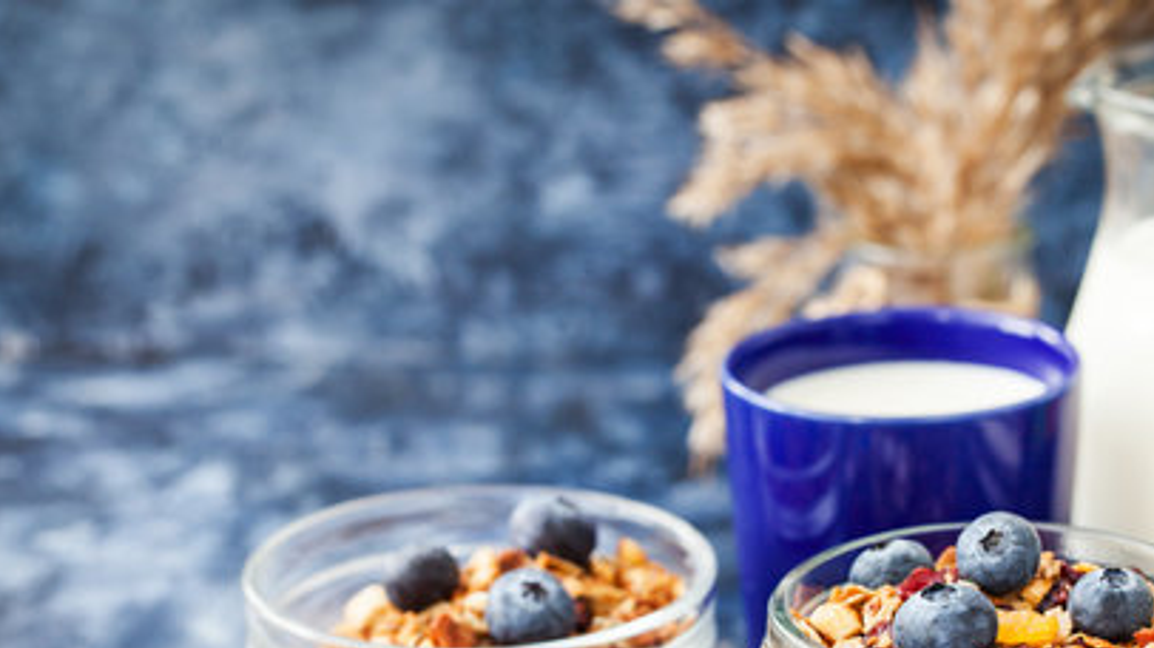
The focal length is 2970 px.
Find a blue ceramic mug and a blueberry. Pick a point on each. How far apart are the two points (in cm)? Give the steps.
Blue ceramic mug: at (888, 453), depth ≈ 70.8 cm
Blueberry: at (945, 626), depth ≈ 60.6 cm
Gap across the image ≈ 3.8 cm
Depth gap = 70.8 - 60.6 = 10.2 cm
Distance = √(gap across the image² + depth gap²) = √(3.8² + 10.2²) = 10.9 cm
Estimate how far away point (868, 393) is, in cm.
75.3
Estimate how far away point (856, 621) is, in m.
0.634
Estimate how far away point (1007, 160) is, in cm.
87.5
